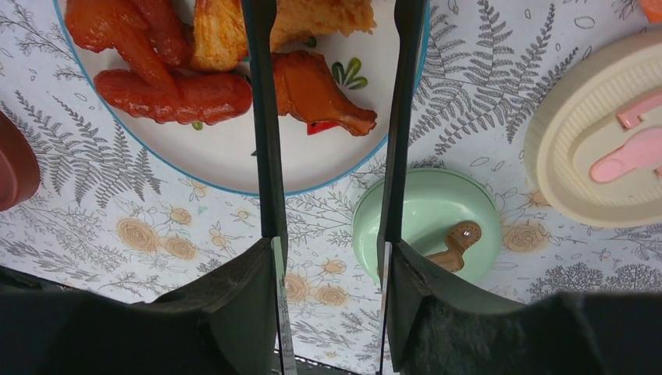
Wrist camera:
### Of two statements, 'the plate seen at column 210, row 154 is left of the centre' and 'the plate seen at column 210, row 154 is right of the centre', which is false, the first or the second?
a. the first
b. the second
b. the second

### Would the plate seen at column 210, row 154 mostly fit inside a crop of the image's left half?
a. yes
b. no
a. yes

